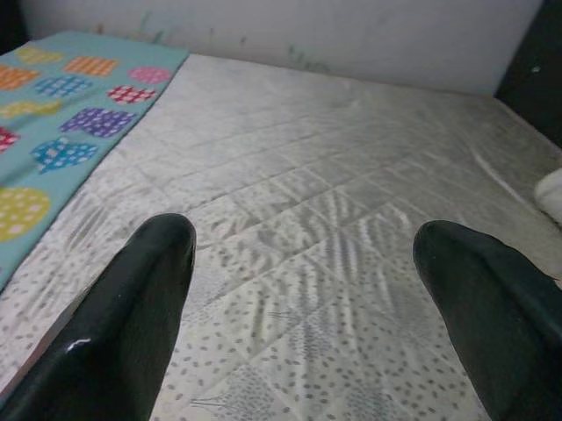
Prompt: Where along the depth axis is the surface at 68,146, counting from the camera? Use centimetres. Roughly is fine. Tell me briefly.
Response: Around 52 cm.

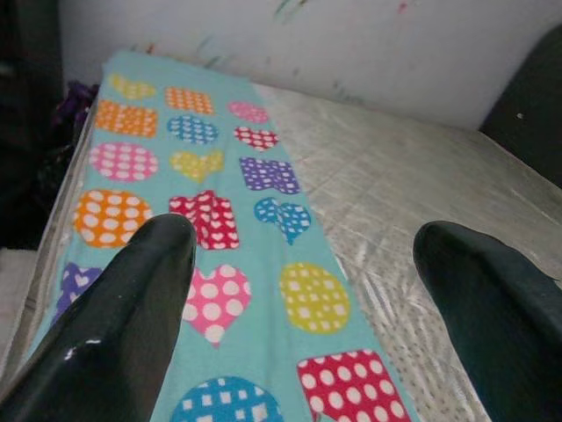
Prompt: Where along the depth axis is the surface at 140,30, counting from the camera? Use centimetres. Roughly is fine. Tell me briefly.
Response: Around 81 cm.

